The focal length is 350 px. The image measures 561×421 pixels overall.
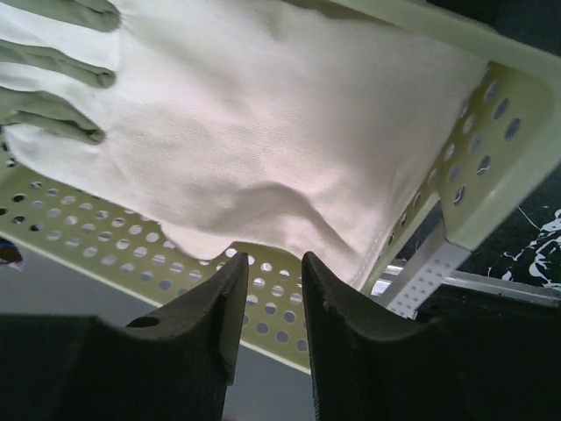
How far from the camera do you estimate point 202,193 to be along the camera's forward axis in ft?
0.645

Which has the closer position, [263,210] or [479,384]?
[479,384]

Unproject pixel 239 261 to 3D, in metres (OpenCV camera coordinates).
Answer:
(-0.015, 0.018, 0.128)

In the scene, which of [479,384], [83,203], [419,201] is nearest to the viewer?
[479,384]

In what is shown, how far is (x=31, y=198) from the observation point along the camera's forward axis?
0.849 feet

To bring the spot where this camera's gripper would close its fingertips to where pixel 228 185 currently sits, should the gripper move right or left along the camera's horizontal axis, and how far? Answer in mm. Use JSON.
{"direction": "left", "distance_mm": 27}

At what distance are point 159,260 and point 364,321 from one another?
205mm

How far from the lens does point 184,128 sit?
185 millimetres

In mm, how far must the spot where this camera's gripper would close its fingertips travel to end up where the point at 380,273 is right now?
60

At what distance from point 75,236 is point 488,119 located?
0.859 feet

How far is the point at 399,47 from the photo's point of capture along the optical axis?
0.130m

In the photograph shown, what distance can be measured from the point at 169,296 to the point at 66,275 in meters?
0.287

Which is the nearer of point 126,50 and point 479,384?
point 479,384

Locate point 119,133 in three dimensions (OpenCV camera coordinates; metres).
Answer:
(-0.092, -0.046, 0.194)

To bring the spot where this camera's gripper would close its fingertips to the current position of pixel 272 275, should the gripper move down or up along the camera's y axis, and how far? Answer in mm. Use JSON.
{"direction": "down", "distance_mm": 27}

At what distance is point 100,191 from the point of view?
211mm

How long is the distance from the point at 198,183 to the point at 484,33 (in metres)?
0.150

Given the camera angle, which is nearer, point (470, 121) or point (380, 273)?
point (470, 121)

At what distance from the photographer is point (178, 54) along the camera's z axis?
0.521ft

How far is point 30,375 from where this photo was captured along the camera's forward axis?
0.030 metres

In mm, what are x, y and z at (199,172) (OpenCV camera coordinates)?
(-46, -24, 195)

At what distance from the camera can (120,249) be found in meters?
0.249

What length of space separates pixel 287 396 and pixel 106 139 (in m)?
0.410

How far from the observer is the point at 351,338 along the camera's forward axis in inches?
2.25

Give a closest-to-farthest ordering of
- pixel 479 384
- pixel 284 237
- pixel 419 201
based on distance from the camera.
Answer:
pixel 479 384
pixel 419 201
pixel 284 237

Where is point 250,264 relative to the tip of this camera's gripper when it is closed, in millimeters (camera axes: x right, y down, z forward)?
(-21, 19, 116)

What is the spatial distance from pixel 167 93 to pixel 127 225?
0.127 m
